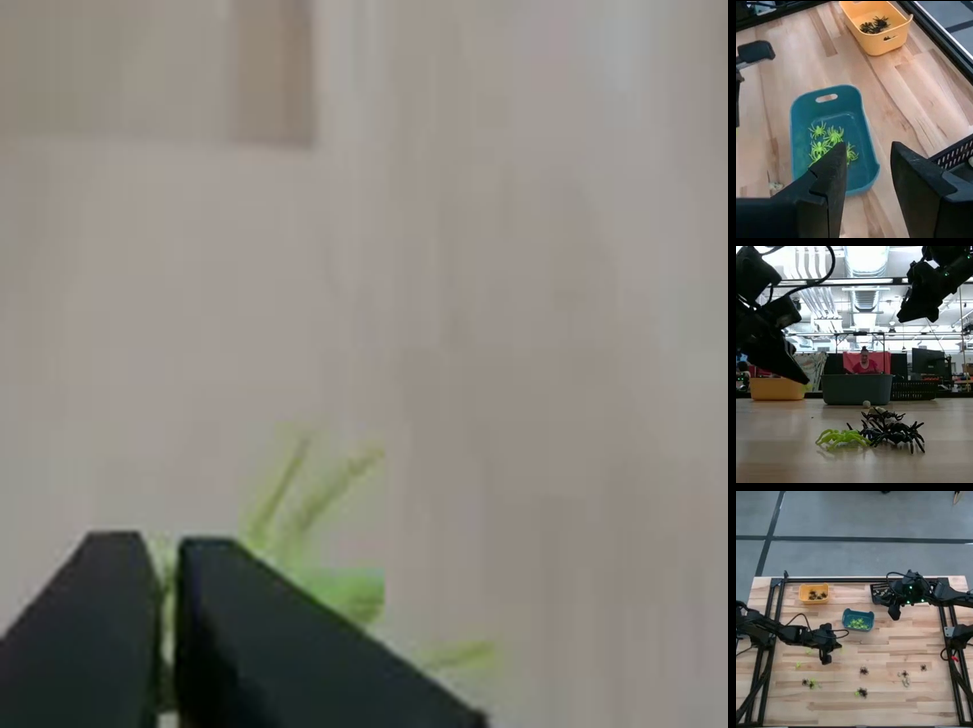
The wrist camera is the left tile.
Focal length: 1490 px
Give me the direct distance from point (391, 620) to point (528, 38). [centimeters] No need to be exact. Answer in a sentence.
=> From point (391, 620) to point (528, 38) it is 8 cm.
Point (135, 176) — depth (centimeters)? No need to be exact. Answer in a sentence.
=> The range from the camera to point (135, 176) is 18 cm.
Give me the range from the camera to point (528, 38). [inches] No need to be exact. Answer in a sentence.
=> From the viewpoint of this photo, point (528, 38) is 8 in away.
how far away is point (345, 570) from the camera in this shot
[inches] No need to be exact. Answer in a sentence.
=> From the lens, point (345, 570) is about 6 in away.
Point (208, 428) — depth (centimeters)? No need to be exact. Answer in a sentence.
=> The camera is separated from point (208, 428) by 16 cm.
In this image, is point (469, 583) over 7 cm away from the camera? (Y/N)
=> Y
